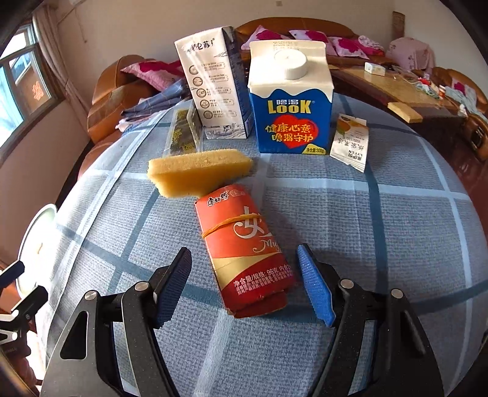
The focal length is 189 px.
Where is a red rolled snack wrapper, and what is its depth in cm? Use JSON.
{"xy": [247, 247], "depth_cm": 10.8}
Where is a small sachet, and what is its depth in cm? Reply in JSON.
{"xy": [351, 144], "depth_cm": 15.5}
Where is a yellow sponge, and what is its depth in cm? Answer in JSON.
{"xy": [198, 171], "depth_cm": 14.8}
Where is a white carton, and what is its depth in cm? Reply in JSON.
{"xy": [213, 82], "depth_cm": 16.2}
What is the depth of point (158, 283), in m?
0.072
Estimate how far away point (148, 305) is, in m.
0.061
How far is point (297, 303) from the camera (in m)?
0.101
